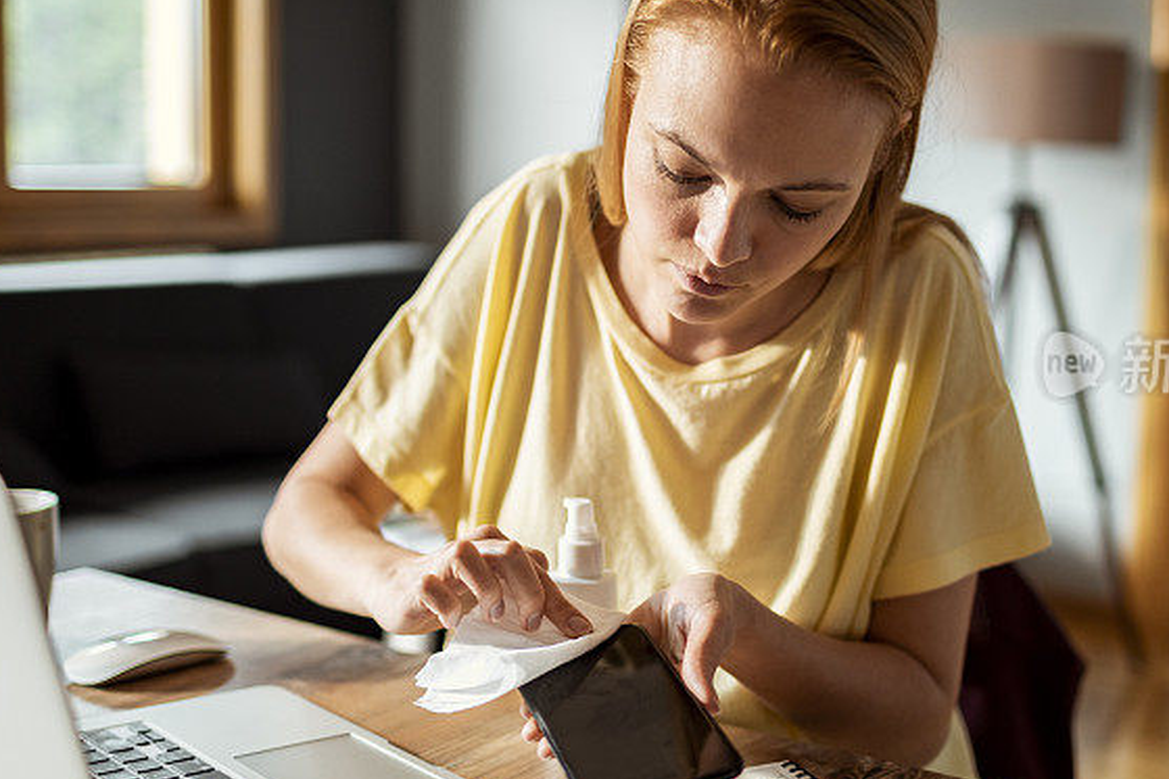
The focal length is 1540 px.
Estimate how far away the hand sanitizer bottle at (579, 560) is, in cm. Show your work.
Edges: (571, 497), (599, 607)
Real size ≈ 7.1 cm
Size in pixels = √((599 − 571)² + (607 − 497)²) = 114 px
Depth = focal length × real size ÷ size in pixels = 1540 × 7.1 ÷ 114 = 95.9 cm
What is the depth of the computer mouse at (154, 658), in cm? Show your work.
Edges: (65, 678), (221, 641)
Real size ≈ 11.4 cm
Size in pixels = √((221 − 65)² + (678 − 641)²) = 160 px
Depth = focal length × real size ÷ size in pixels = 1540 × 11.4 ÷ 160 = 109.7 cm
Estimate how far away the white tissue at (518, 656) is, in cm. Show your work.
Edges: (417, 706), (604, 607)
Real size ≈ 11.5 cm
Size in pixels = √((604 − 417)² + (706 − 607)²) = 212 px
Depth = focal length × real size ÷ size in pixels = 1540 × 11.5 ÷ 212 = 83.5 cm
